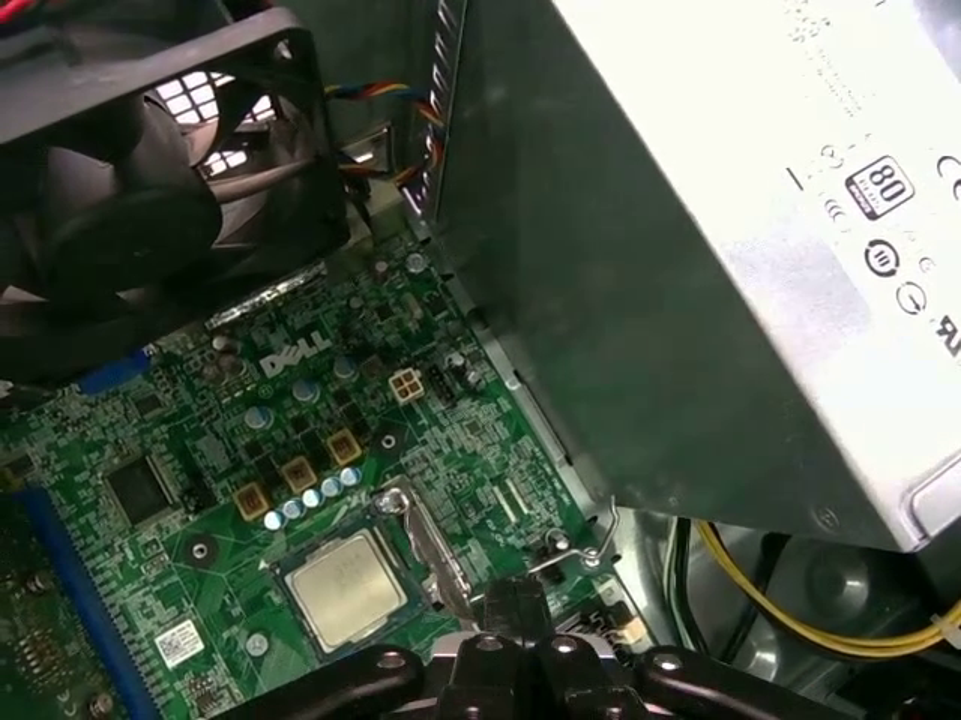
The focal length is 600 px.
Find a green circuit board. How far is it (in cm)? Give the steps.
Location: (362, 374)
Endpoints: (106, 602), (494, 371)
Size in pixels = sqrt((494 - 106)^2 + (602 - 371)^2) = 452 px
True size: about 15.9 cm
Distance = focal length * true size / size in pixels = 600 * 15.9 / 452 = 21.1 cm
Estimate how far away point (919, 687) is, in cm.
21.4
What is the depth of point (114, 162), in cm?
11.3
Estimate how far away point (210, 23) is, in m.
0.094
